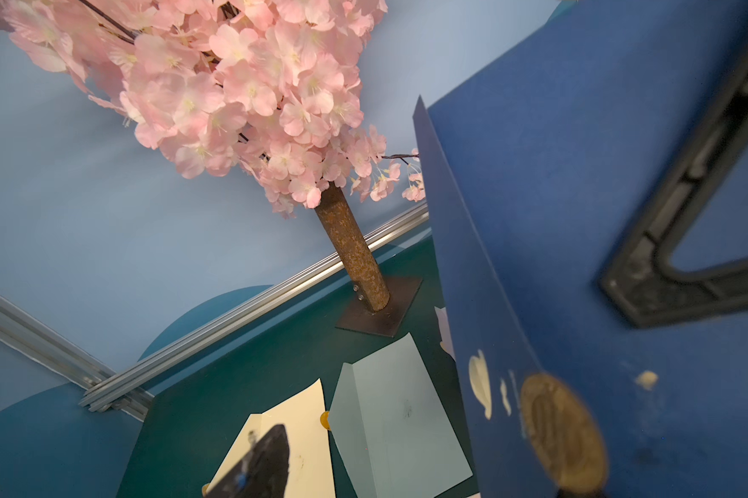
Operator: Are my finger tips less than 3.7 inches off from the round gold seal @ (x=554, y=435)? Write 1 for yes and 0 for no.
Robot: 1
